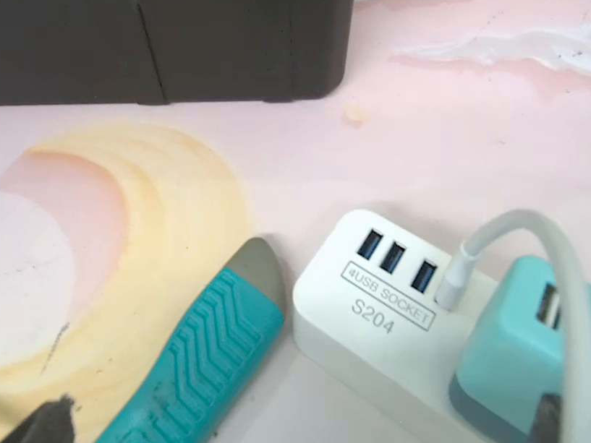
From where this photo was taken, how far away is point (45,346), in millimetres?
approximately 200 mm

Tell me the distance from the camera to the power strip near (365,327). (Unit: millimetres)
approximately 176 mm

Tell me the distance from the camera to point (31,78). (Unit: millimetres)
approximately 256 mm

